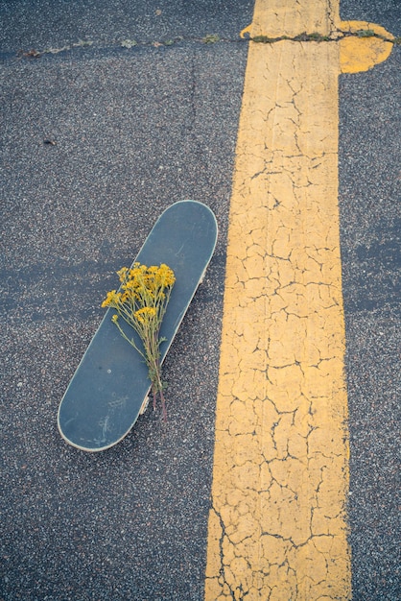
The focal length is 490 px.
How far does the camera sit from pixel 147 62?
3.52 m

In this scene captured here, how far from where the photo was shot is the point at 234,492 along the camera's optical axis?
8.16 feet

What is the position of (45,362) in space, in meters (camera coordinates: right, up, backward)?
(-0.88, -0.35, -2.81)

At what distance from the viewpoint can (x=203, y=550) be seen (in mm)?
2408

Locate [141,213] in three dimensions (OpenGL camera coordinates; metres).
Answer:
(-0.37, 0.55, -3.11)

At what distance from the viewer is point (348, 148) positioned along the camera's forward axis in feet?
10.3

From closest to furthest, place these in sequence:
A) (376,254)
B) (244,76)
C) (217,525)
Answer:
(217,525) → (376,254) → (244,76)

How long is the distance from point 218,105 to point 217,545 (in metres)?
2.69

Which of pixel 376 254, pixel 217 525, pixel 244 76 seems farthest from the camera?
pixel 244 76

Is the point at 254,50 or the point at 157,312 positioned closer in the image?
the point at 157,312

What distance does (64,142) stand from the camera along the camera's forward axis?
335 centimetres

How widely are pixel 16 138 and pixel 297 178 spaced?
1.93 meters

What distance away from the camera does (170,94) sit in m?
3.41

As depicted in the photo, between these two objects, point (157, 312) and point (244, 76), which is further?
point (244, 76)

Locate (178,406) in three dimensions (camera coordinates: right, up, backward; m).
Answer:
(-0.12, -0.57, -2.67)

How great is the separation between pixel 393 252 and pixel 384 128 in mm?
890

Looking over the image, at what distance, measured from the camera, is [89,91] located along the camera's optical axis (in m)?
3.47

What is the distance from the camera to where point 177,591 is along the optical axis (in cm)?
238

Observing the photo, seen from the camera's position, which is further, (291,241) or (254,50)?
(254,50)

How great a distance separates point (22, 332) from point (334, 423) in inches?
71.8

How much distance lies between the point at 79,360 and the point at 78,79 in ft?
6.72

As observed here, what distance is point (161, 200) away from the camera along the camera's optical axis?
312 cm

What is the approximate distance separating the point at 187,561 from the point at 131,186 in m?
2.18
